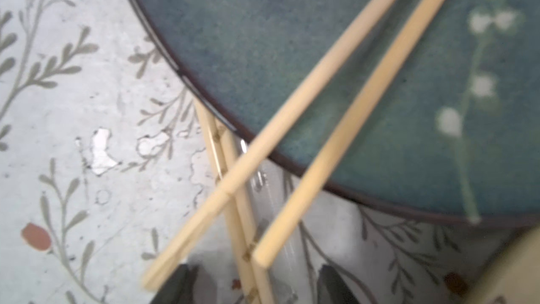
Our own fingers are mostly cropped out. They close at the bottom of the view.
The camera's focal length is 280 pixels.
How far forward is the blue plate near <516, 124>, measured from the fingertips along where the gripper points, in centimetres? 1.5 centimetres
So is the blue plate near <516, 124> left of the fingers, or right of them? right
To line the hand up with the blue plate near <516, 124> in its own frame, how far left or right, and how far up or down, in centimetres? right by 7.9 centimetres, up by 4.9 centimetres
